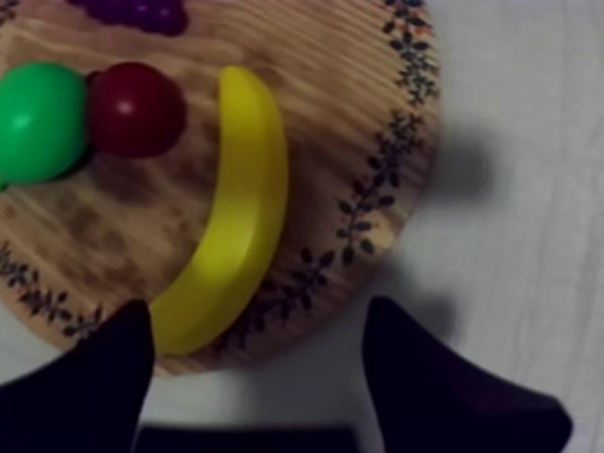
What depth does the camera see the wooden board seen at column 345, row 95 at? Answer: 221 millimeters.
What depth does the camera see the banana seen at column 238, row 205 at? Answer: 191 millimeters.
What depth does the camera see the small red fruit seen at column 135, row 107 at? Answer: 195 millimeters.
